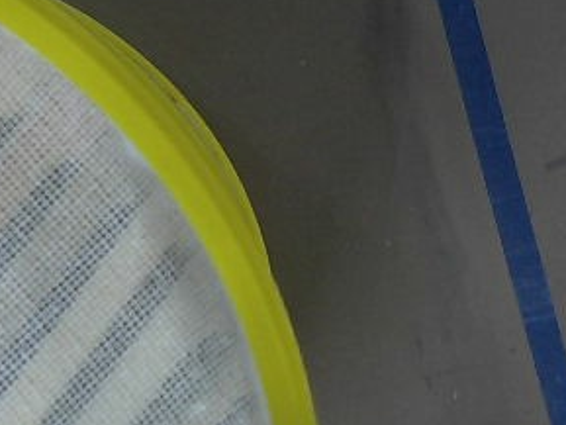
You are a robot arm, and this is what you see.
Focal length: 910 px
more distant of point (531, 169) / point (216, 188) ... point (531, 169)
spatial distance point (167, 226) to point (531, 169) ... 141 mm
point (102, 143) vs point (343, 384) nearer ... point (102, 143)
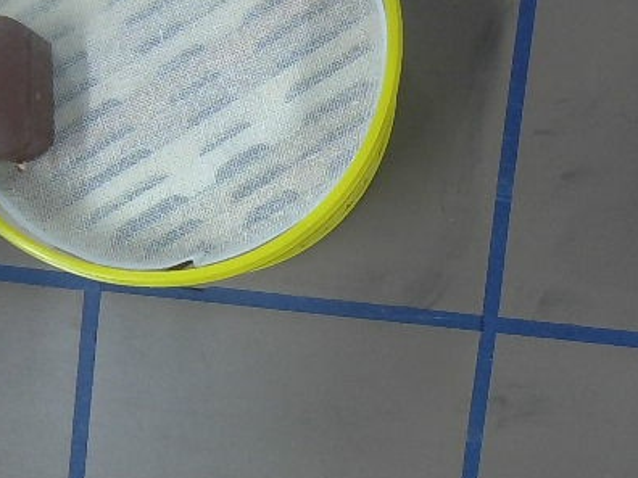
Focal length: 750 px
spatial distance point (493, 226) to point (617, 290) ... 87 mm
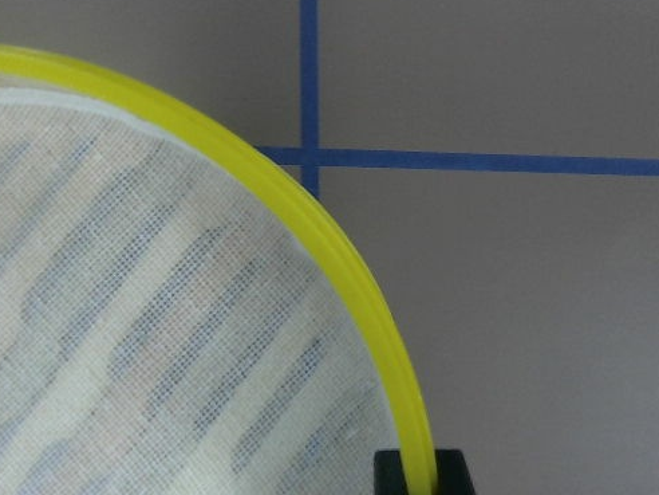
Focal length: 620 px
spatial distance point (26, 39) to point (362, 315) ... 294 mm
